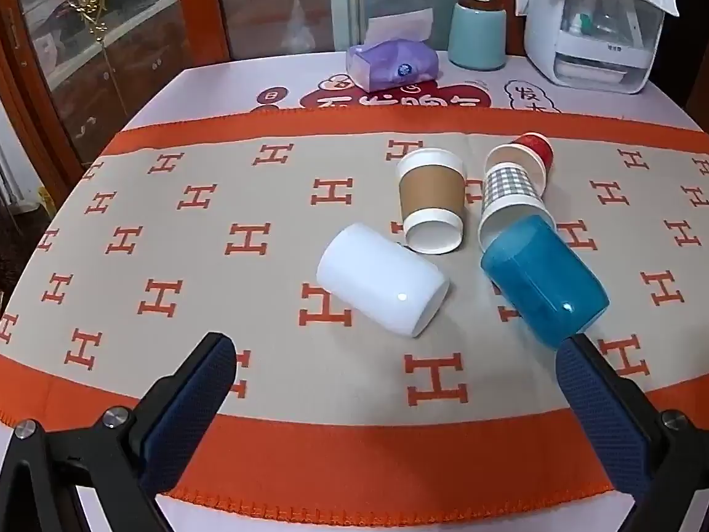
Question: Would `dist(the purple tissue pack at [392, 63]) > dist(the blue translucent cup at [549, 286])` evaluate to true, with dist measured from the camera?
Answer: Yes.

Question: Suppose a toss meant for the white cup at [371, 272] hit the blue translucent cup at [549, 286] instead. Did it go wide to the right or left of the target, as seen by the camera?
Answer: Right.

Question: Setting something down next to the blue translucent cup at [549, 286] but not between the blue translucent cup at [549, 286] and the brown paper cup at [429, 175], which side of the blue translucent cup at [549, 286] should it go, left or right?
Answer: Right.

